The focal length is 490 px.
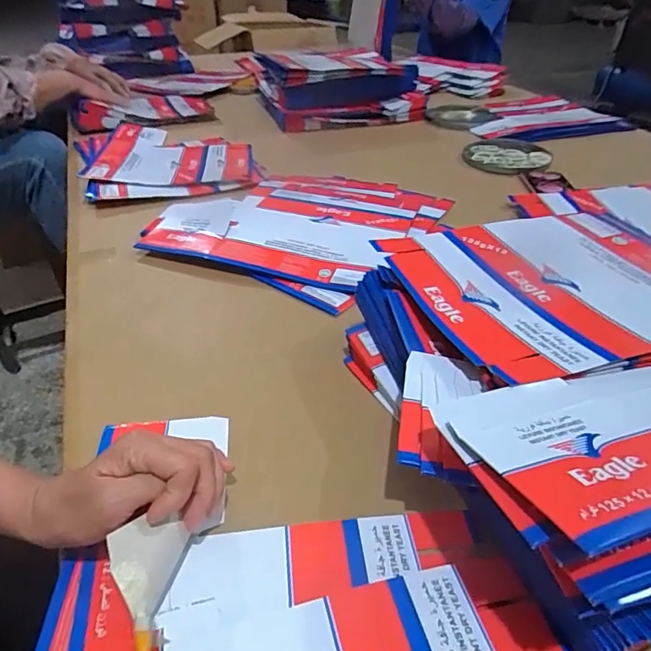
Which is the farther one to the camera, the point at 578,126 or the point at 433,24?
the point at 433,24

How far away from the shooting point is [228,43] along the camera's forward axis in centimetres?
188.8

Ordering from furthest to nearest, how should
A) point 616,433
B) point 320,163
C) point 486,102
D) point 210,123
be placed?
1. point 486,102
2. point 210,123
3. point 320,163
4. point 616,433

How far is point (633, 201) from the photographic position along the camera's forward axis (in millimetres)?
792

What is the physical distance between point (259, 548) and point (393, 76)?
1099 millimetres

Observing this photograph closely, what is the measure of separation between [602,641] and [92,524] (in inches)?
11.96

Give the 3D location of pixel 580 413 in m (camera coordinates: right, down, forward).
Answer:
(0.160, 0.055, 0.306)

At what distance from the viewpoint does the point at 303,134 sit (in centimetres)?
110.3

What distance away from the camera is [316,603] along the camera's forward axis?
0.993 feet

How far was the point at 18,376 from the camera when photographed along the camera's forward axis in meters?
1.46

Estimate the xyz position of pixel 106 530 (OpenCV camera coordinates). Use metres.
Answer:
(-0.136, 0.127, 0.302)

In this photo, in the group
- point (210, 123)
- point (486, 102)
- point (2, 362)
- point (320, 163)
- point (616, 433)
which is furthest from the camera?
point (2, 362)

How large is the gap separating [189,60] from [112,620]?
1.63 metres

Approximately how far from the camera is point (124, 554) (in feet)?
0.98

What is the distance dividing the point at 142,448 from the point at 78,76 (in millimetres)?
1060

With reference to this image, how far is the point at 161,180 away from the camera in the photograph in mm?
860

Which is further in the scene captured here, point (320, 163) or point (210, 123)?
point (210, 123)

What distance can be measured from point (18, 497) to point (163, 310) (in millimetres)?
312

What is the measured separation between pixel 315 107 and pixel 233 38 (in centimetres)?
101.4

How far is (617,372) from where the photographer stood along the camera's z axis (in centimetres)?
35.8

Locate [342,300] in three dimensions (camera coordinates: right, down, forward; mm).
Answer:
(20, -30, 585)

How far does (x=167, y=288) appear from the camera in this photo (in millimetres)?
631

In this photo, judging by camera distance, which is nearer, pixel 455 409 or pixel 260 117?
pixel 455 409
